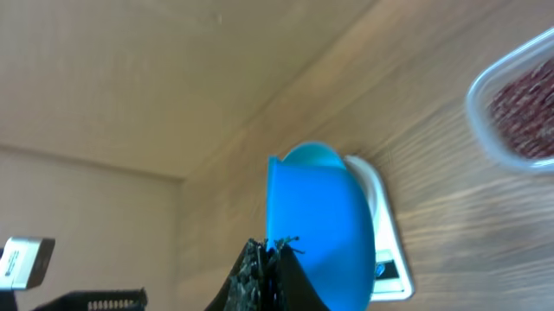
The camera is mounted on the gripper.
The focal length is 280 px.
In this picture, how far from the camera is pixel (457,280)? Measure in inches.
13.0 inches
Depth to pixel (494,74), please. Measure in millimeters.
281 millimeters
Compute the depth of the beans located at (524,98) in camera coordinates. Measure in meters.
0.277 meters
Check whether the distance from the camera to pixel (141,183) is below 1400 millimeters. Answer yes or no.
yes
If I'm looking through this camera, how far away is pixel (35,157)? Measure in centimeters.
82.0 centimeters
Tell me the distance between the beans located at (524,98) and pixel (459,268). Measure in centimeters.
20.1 centimeters
